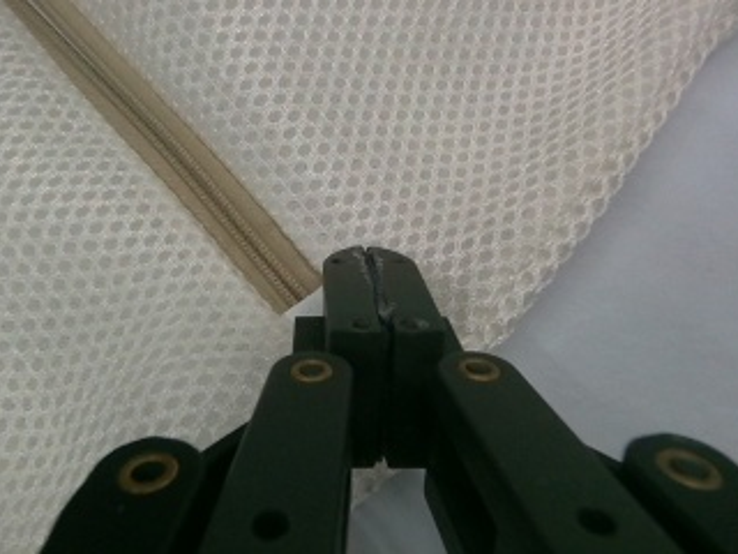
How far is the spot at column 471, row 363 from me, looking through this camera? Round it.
Roughly 7 centimeters.
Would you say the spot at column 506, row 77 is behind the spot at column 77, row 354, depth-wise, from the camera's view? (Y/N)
Y
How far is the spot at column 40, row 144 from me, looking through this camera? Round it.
The camera is 11 centimeters from the spot at column 40, row 144.
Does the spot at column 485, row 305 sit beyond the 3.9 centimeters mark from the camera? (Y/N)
Y
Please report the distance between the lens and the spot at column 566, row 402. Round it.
The camera is 11 centimeters from the spot at column 566, row 402.
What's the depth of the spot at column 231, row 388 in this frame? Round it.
That's 9 centimeters.
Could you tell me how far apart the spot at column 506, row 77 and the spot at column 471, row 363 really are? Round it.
That's roughly 9 centimeters.
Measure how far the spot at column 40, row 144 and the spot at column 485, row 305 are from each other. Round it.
Estimated: 10 centimeters.
